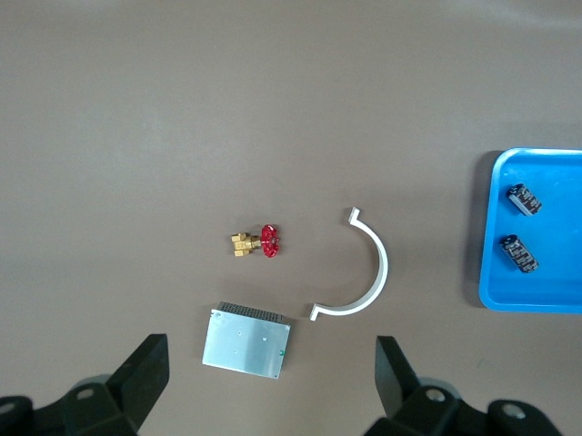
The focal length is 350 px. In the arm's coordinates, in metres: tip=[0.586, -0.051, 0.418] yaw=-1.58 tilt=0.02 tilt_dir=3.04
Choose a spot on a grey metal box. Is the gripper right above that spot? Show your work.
Grey metal box: at (247, 338)
Going straight down, the gripper lands at: (288, 232)
Error right in the image ≈ -0.068 m
Error up in the image ≈ -0.168 m
Image right, in the arm's axes = (cos(yaw), sin(yaw)) = (cos(-1.58), sin(-1.58)) = (-0.009, -1.000)
Image up, in the arm's axes = (-sin(yaw), cos(yaw)) = (1.000, -0.009)
Move = error right × image right + error up × image up = -0.068 × (-0.009, -1.000) + (-0.168) × (1.000, -0.009) = (-0.167, 0.070) m
New position = tip + move = (0.586, -0.051) + (-0.167, 0.070) = (0.419, 0.019) m
Distance to move = √((-0.167)² + 0.070²) = 0.181 m
Lined up (within 0.02 m)? 0.181 ≥ 0.02, so no
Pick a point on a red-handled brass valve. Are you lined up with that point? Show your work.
Red-handled brass valve: at (245, 244)
Going straight down, the gripper lands at: (288, 232)
Error right in the image ≈ -0.067 m
Error up in the image ≈ -0.015 m
Image right, in the arm's axes = (cos(yaw), sin(yaw)) = (cos(-1.58), sin(-1.58)) = (-0.009, -1.000)
Image up, in the arm's axes = (-sin(yaw), cos(yaw)) = (1.000, -0.009)
Move = error right × image right + error up × image up = -0.067 × (-0.009, -1.000) + (-0.015) × (1.000, -0.009) = (-0.014, 0.067) m
New position = tip + move = (0.586, -0.051) + (-0.014, 0.067) = (0.572, 0.016) m
Distance to move = √((-0.014)² + 0.067²) = 0.068 m
Lined up (within 0.02 m)? 0.068 ≥ 0.02, so no
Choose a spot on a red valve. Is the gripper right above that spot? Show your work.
Red valve: at (269, 241)
Going straight down, the gripper lands at: (288, 232)
Error right in the image ≈ -0.028 m
Error up in the image ≈ -0.007 m
Image right, in the arm's axes = (cos(yaw), sin(yaw)) = (cos(-1.58), sin(-1.58)) = (-0.009, -1.000)
Image up, in the arm's axes = (-sin(yaw), cos(yaw)) = (1.000, -0.009)
Move = error right × image right + error up × image up = -0.028 × (-0.009, -1.000) + (-0.007) × (1.000, -0.009) = (-0.007, 0.028) m
New position = tip + move = (0.586, -0.051) + (-0.007, 0.028) = (0.579, -0.023) m
Distance to move = √((-0.007)² + 0.028²) = 0.029 m
Lined up (within 0.02 m)? 0.029 ≥ 0.02, so no
